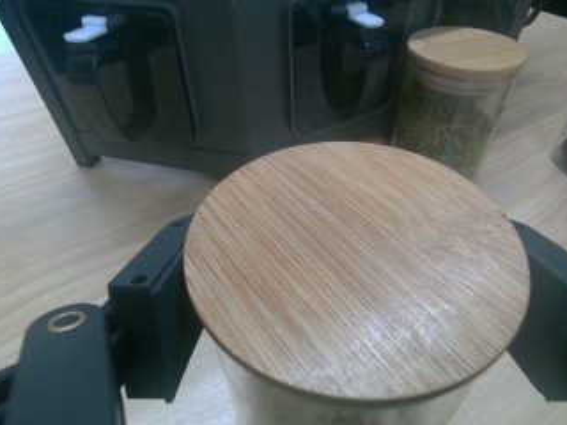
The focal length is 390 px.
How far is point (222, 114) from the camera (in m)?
0.19
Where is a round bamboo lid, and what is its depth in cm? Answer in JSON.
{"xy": [463, 54], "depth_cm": 18.9}
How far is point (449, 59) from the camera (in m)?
0.18
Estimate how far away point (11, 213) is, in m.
0.21
